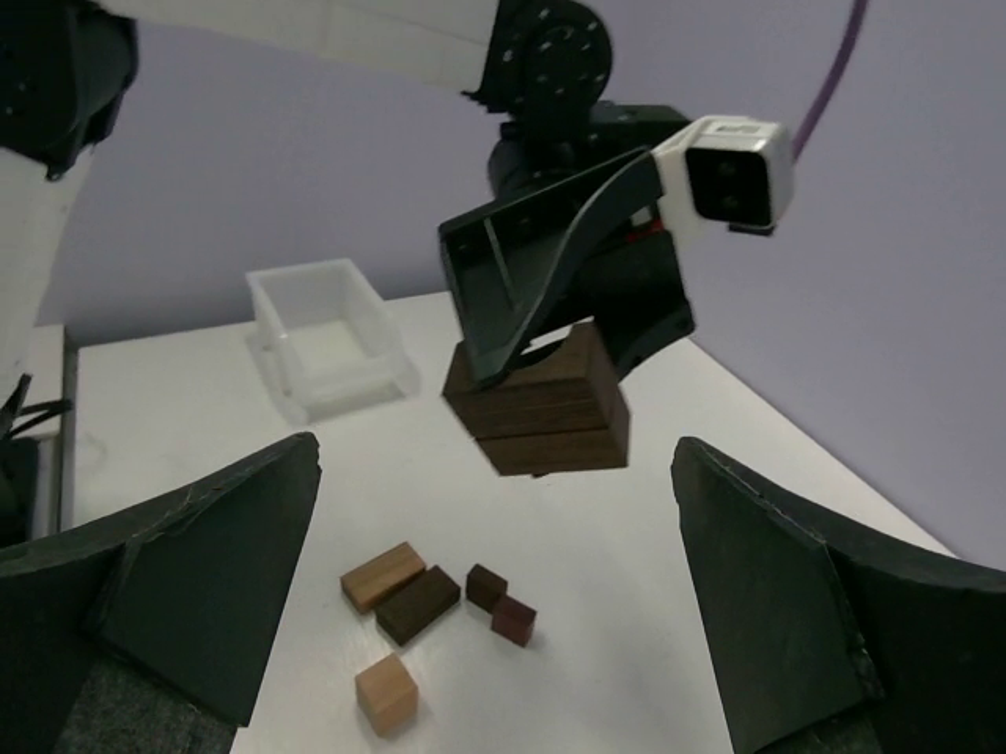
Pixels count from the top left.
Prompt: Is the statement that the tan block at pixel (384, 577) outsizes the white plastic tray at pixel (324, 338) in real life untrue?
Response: yes

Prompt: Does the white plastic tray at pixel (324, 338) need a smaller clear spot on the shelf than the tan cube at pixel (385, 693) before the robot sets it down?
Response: no

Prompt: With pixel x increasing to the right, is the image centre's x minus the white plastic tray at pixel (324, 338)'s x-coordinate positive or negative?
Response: positive

